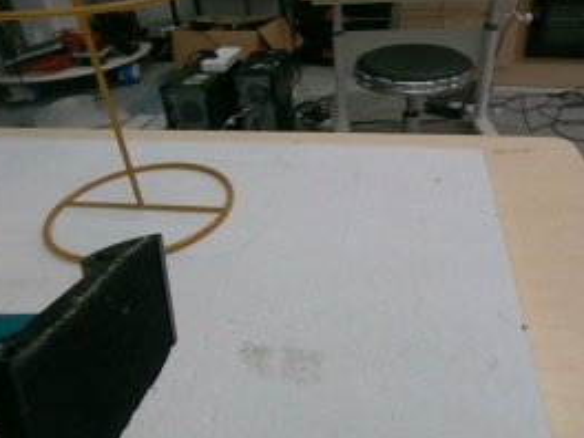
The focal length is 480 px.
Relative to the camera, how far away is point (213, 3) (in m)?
3.234

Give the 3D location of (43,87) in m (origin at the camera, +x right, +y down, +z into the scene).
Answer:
(-1.272, -0.679, 2.639)

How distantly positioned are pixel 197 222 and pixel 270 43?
2388 mm

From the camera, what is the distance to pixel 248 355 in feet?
0.950

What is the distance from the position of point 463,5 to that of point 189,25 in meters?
1.567

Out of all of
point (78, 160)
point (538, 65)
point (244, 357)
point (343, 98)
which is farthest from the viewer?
point (538, 65)

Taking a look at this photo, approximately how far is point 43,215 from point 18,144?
18.8cm

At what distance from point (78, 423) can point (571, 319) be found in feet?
1.035

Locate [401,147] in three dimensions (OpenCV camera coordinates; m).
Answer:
(0.118, -0.077, 0.508)

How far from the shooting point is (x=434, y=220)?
0.385m

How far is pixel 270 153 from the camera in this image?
516mm

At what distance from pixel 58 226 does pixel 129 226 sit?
0.061 metres

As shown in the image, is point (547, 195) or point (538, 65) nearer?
point (547, 195)

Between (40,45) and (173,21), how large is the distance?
79.8 centimetres

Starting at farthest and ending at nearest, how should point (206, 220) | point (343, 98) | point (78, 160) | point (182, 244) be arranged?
point (343, 98)
point (78, 160)
point (206, 220)
point (182, 244)

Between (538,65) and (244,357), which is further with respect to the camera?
(538,65)

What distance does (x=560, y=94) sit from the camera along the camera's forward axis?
2.288 m

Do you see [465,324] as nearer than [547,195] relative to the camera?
Yes

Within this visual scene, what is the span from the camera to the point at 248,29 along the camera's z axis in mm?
2686

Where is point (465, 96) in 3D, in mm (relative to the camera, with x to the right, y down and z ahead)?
(789, -559, 2113)

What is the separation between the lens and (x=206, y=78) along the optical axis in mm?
1708

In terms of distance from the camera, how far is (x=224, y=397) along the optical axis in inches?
10.50

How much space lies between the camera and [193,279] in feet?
1.162
